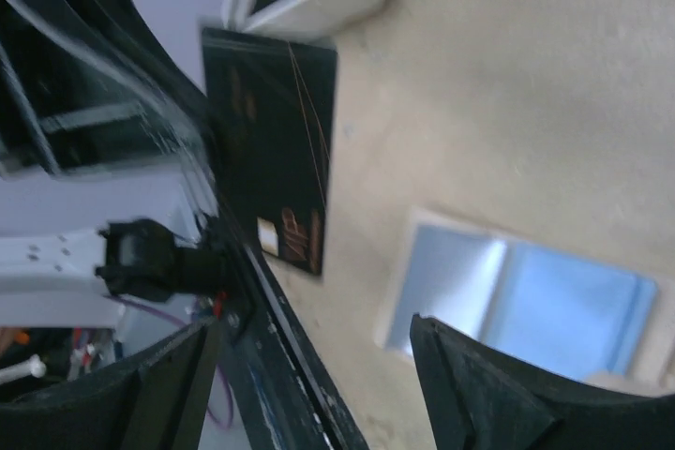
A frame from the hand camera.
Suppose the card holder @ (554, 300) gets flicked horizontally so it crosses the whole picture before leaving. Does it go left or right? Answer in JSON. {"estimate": "left"}
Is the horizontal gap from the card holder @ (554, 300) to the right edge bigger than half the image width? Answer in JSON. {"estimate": "no"}
